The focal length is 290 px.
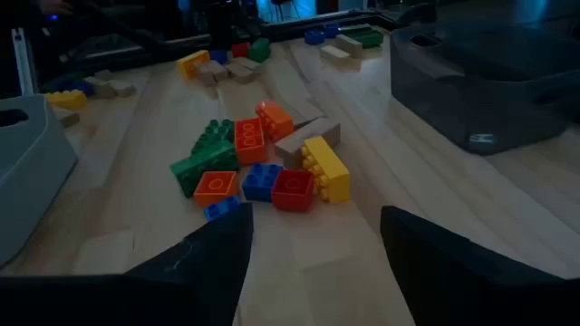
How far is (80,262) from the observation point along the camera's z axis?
9.75 inches

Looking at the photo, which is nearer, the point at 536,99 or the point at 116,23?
the point at 536,99

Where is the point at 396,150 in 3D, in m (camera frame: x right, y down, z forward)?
(0.113, -0.016, 0.321)

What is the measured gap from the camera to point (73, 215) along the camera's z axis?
29.4cm

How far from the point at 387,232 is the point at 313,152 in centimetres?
18.5

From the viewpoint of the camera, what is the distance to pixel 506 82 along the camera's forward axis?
24.6 cm

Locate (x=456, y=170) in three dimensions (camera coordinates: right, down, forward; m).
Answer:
(0.161, 0.006, 0.287)

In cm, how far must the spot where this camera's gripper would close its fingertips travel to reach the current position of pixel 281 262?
13.4

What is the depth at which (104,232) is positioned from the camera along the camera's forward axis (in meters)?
0.272

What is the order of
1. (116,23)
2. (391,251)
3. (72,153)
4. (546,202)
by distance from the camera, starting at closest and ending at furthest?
1. (391,251)
2. (546,202)
3. (72,153)
4. (116,23)

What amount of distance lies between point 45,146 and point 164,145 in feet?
0.394

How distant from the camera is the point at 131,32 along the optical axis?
0.614 m

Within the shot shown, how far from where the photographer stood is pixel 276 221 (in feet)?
0.858

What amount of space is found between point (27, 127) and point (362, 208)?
401mm

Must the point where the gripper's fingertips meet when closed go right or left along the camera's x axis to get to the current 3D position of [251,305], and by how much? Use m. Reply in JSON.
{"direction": "left", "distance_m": 0.040}

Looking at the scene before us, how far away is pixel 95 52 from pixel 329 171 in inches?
30.96

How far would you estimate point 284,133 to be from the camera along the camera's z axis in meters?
0.340

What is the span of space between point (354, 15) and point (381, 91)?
39.1cm

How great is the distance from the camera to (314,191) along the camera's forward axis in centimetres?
28.2

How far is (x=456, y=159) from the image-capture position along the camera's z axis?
300 millimetres

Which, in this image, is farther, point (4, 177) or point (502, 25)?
point (502, 25)

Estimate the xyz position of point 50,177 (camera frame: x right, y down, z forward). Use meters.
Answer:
(-0.260, 0.014, 0.311)

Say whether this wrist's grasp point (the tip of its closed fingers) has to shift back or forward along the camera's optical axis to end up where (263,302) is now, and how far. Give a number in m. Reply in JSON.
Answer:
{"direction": "forward", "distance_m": 0.096}

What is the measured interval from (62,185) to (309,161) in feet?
0.939

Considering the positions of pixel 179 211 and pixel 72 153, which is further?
pixel 72 153

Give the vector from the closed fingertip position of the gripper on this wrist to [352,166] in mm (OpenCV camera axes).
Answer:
(52, -17, 199)

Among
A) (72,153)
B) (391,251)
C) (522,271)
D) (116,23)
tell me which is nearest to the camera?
(522,271)
